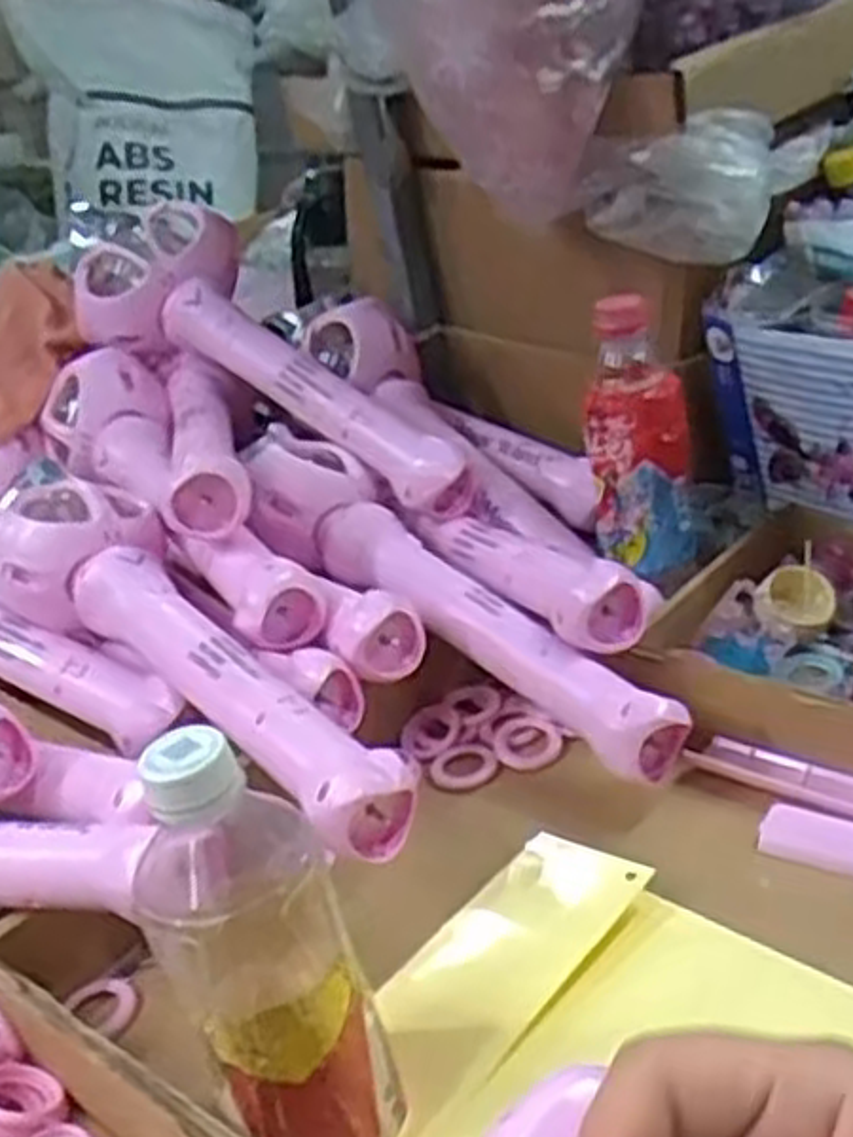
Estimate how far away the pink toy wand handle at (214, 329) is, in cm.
81.3
